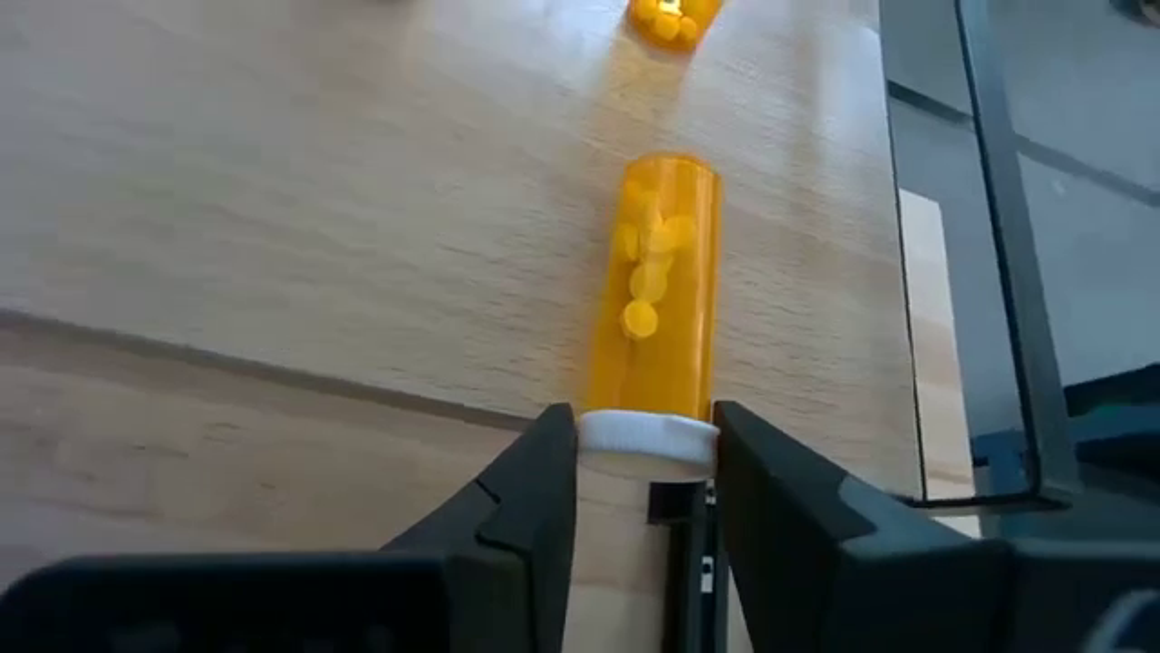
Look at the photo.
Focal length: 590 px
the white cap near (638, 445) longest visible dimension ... 22 millimeters
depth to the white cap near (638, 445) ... 90 millimeters
